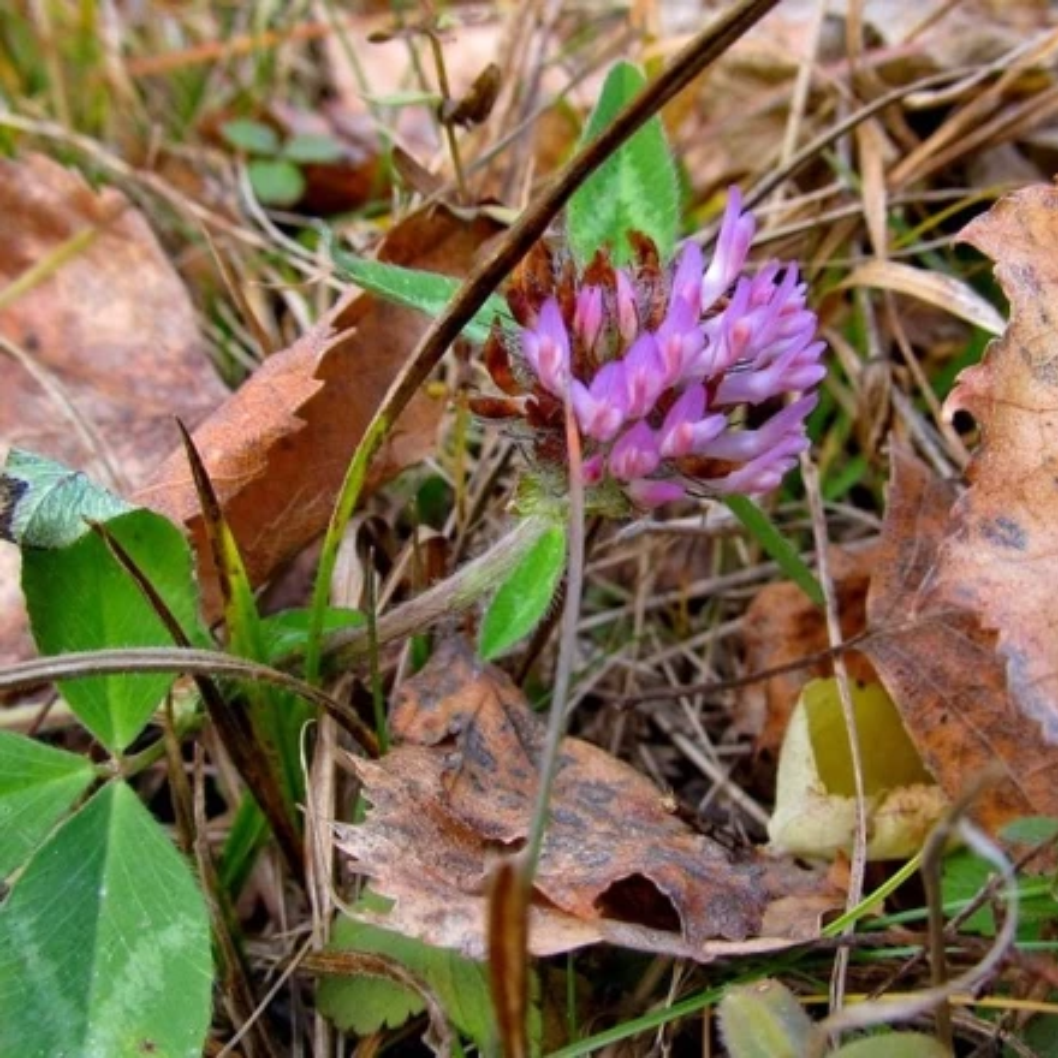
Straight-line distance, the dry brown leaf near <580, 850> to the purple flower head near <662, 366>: 0.041m.
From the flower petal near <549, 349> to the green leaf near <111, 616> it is 0.044m.
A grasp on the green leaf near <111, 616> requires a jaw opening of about 0.015m.
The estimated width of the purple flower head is 0.028m.
